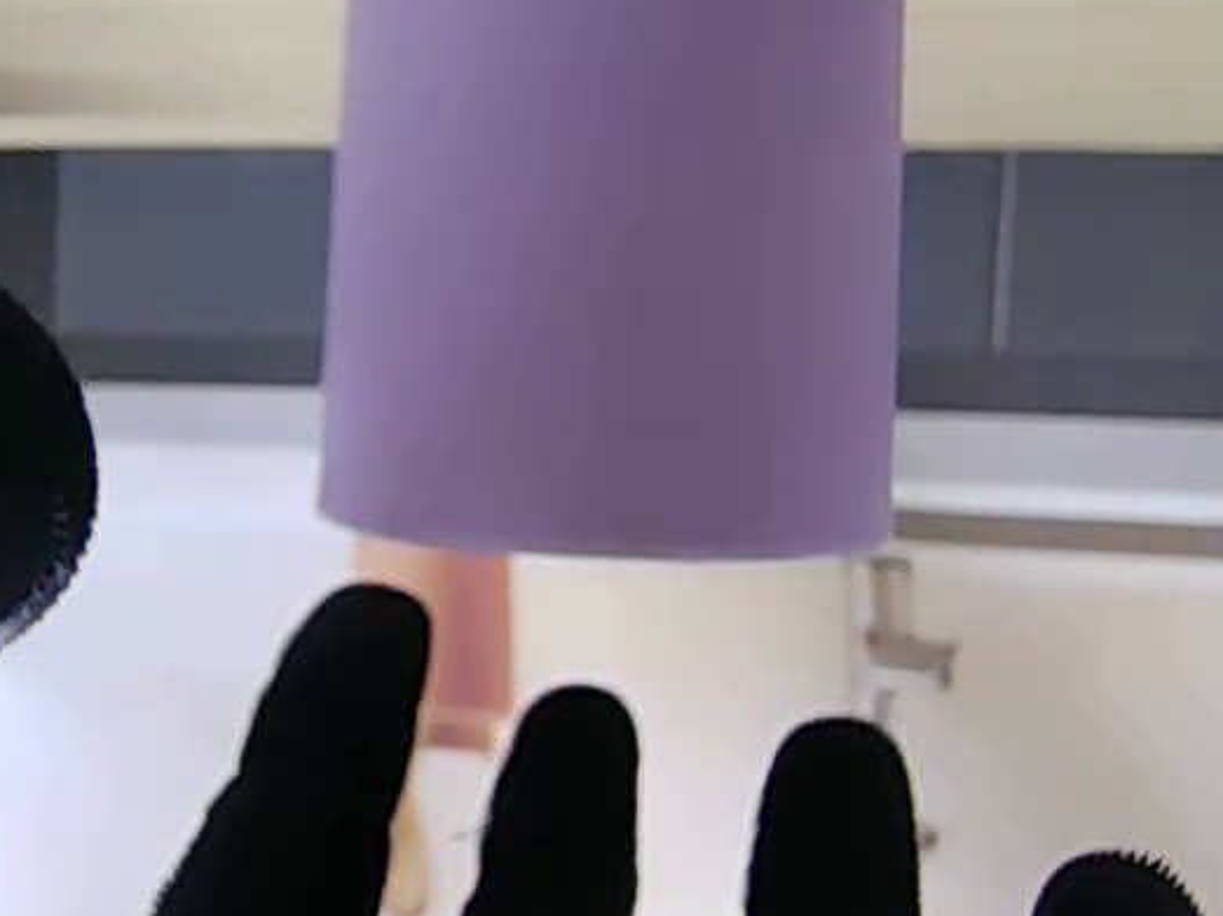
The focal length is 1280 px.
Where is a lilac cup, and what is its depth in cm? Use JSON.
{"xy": [617, 85], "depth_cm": 12.4}
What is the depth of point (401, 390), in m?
0.133
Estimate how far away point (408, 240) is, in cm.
13.4
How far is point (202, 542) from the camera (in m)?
0.543
